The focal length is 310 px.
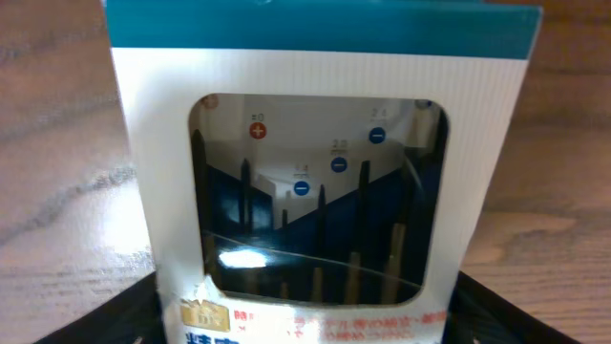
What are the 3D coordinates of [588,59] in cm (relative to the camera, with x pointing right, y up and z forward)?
(7.4, 2.9, 8.0)

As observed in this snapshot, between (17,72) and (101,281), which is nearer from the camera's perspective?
(17,72)

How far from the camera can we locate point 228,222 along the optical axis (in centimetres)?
7.4

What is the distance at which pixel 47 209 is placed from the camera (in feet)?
0.284

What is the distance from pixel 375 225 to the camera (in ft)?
0.244

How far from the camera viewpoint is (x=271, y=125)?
0.232 feet

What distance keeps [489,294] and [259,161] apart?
0.063 metres

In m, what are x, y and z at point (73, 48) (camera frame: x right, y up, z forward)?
(-0.054, 0.029, 0.073)

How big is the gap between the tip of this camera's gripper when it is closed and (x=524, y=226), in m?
0.072

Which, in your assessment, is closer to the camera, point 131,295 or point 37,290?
point 131,295

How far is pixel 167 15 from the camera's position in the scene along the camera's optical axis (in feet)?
0.168

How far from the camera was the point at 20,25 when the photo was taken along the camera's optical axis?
2.77 inches

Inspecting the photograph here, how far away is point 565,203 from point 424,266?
0.059 meters

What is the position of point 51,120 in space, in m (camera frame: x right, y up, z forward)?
(-0.064, 0.013, 0.078)

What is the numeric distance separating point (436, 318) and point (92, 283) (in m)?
0.101

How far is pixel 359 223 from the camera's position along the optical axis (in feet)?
0.245

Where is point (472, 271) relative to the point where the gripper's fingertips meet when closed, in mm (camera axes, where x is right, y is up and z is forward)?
(56, 1, 7)

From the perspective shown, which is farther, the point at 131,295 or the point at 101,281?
the point at 101,281

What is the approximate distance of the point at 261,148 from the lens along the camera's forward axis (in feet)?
0.237

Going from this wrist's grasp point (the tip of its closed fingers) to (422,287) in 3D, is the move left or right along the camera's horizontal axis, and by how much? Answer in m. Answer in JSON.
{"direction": "right", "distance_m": 0.028}

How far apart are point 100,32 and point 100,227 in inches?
2.11

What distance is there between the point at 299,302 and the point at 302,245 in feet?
0.044

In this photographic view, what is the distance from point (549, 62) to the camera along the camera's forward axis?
3.13 inches

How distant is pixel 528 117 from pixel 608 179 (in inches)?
1.40
